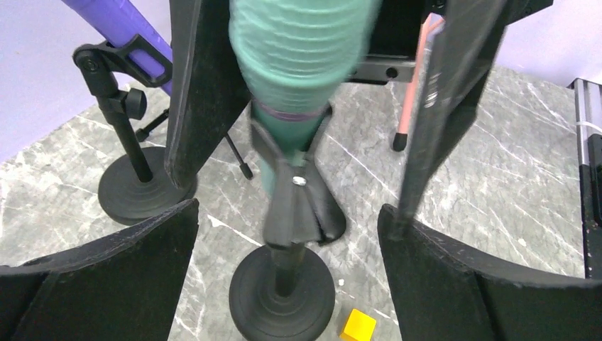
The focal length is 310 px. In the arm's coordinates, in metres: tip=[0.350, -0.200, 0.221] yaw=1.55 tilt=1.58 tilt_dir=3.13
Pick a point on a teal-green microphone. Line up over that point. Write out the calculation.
Teal-green microphone: at (299, 39)
Where the gripper would land: (287, 208)
Error right in the picture ≈ 0.002 m
Error up in the picture ≈ 0.007 m
Picture right, in the arm's axes = (cos(yaw), sin(yaw)) = (cos(1.55), sin(1.55)) = (0.021, 1.000)
Picture up, in the arm's axes = (-sin(yaw), cos(yaw)) = (-1.000, 0.021)
Move = error right · picture right + error up · picture up = 0.002 · (0.021, 1.000) + 0.007 · (-1.000, 0.021) = (-0.007, 0.002) m
New position = tip + move = (0.350, -0.200) + (-0.007, 0.002) = (0.343, -0.198) m
Distance to move = √((-0.007)² + 0.002²) = 0.007 m
Lined up to begin with (within 0.02 m)? 0.007 < 0.02, so yes
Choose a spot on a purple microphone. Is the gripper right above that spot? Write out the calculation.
Purple microphone: at (111, 15)
Where the gripper would land: (287, 208)
Error right in the picture ≈ -0.135 m
Error up in the picture ≈ 0.145 m
Picture right, in the arm's axes = (cos(yaw), sin(yaw)) = (cos(1.55), sin(1.55)) = (0.021, 1.000)
Picture up, in the arm's axes = (-sin(yaw), cos(yaw)) = (-1.000, 0.021)
Move = error right · picture right + error up · picture up = -0.135 · (0.021, 1.000) + 0.145 · (-1.000, 0.021) = (-0.148, -0.132) m
New position = tip + move = (0.350, -0.200) + (-0.148, -0.132) = (0.202, -0.332) m
Distance to move = √((-0.148)² + (-0.132)²) = 0.198 m
Lined up (within 0.02 m)? 0.198 ≥ 0.02, so no
